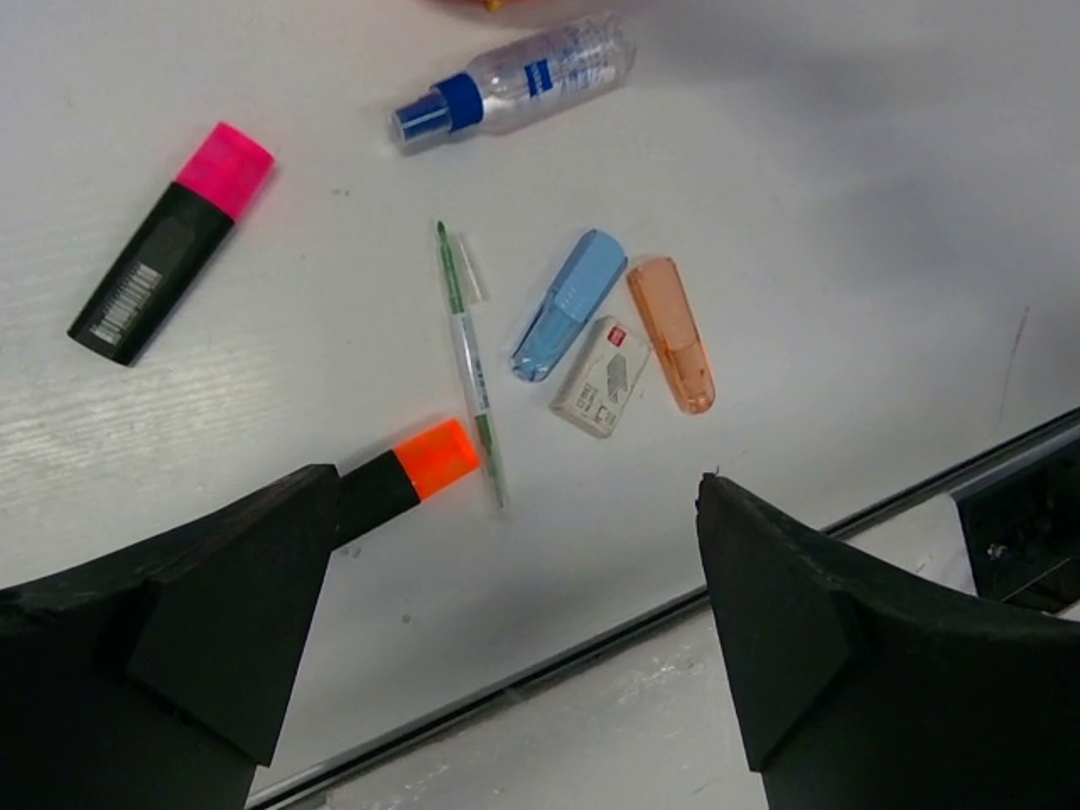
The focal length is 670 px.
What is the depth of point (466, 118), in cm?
30.0
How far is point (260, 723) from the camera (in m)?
0.112
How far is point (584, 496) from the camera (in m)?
0.335
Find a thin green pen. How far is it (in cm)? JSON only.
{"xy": [469, 367], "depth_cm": 31.5}
